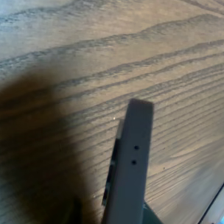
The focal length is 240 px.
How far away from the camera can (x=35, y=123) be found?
100mm

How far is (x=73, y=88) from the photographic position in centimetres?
10.7

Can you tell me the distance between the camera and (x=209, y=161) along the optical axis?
1.077 ft

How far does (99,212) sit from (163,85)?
4.01 inches

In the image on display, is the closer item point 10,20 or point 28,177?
point 10,20

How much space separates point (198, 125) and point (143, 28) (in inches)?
5.68

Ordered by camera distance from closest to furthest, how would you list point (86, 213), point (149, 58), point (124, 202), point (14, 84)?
point (124, 202)
point (14, 84)
point (149, 58)
point (86, 213)

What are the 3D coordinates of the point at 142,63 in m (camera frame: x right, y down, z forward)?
(0.016, -0.027, 0.132)

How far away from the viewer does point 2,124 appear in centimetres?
9.0

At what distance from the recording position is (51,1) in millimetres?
83

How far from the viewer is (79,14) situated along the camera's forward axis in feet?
0.306

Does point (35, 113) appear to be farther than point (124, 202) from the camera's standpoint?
Yes

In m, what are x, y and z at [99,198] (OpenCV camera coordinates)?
(-0.009, 0.060, 0.165)

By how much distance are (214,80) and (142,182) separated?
0.174 metres

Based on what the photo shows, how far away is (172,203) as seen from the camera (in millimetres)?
296

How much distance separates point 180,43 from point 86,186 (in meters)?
0.106

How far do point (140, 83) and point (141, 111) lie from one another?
0.059 meters

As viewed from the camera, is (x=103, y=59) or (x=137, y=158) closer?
(x=137, y=158)

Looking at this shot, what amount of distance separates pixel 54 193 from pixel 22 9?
9.3cm

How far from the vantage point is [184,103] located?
0.627 feet

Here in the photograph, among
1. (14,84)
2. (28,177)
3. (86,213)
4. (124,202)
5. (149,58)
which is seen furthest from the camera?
(86,213)

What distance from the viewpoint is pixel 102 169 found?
152mm

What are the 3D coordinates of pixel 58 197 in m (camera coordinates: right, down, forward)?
(-0.030, 0.048, 0.132)
